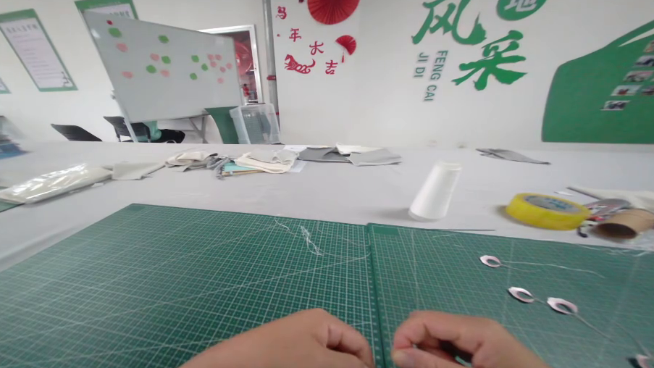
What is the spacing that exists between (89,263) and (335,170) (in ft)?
2.323

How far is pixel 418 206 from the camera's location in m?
0.534

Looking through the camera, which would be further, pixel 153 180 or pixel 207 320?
pixel 153 180

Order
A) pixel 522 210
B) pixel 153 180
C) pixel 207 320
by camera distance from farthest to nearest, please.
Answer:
pixel 153 180, pixel 522 210, pixel 207 320

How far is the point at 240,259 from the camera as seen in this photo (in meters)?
0.377

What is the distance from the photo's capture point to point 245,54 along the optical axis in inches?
106.48

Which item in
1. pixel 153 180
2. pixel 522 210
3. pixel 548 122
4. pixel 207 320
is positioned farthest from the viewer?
pixel 548 122

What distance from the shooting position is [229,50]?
2.304m

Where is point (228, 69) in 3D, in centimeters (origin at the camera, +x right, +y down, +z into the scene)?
(-113.5, -174.4, 240.1)

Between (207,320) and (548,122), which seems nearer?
(207,320)

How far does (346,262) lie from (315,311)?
7.74 inches

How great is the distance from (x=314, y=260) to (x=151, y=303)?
253mm

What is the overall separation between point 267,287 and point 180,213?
1.148 feet

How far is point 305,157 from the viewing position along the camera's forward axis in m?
0.942

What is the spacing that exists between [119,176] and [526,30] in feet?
11.835

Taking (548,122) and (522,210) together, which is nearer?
(522,210)

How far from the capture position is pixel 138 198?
58.0cm

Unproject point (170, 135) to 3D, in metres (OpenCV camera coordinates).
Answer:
(-2.857, -1.162, 3.655)

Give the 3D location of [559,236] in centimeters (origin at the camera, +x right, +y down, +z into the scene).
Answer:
(45.4, 13.6, 53.0)

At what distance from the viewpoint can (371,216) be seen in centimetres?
54.2

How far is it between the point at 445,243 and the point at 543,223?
9.99 inches

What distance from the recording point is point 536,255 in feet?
1.508

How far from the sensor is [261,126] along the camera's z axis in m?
2.639
